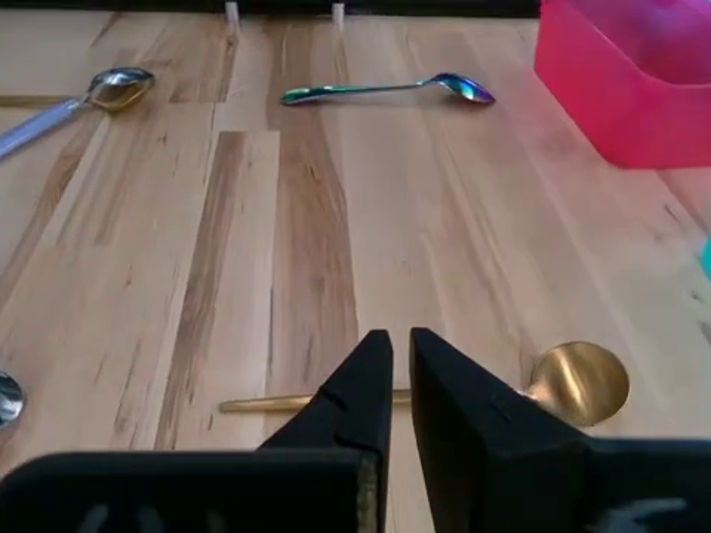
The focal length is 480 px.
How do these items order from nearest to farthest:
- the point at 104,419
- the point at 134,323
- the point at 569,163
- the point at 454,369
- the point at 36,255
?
the point at 454,369 → the point at 104,419 → the point at 134,323 → the point at 36,255 → the point at 569,163

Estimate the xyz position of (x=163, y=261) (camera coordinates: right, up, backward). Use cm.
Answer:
(-10.5, 0.3, -26.3)

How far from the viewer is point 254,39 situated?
1.501 feet

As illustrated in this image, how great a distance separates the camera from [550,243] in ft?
0.944

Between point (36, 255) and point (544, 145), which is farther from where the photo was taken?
point (544, 145)

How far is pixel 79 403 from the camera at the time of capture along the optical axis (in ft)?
0.678

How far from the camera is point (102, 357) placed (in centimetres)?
22.2

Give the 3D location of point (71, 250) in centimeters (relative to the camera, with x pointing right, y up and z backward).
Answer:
(-15.8, 0.9, -26.5)

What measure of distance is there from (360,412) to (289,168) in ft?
0.907

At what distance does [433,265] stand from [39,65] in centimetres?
37.9

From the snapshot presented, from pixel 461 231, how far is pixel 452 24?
31.8cm

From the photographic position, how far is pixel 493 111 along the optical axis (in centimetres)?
38.7

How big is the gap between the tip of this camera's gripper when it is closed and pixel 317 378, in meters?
0.119

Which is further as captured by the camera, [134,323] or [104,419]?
[134,323]

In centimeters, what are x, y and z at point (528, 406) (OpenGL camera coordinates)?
(2.5, -2.0, -6.8)

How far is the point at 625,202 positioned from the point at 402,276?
16.9cm

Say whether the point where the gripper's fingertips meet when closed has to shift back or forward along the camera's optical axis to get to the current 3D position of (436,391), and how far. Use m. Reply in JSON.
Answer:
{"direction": "back", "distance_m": 0.031}

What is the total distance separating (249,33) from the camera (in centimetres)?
46.7

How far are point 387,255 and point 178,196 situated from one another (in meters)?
0.137

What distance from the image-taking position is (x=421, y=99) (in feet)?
1.294

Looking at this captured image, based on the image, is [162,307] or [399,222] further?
[399,222]

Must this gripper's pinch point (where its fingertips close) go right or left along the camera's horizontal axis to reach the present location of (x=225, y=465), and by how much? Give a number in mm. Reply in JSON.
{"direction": "left", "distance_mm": 20}

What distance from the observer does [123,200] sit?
295mm

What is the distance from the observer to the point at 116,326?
0.766 ft

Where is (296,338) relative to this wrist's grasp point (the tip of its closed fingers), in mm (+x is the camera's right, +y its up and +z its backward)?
(-39, -16, -125)

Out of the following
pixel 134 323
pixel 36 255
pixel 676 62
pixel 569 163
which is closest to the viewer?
pixel 134 323
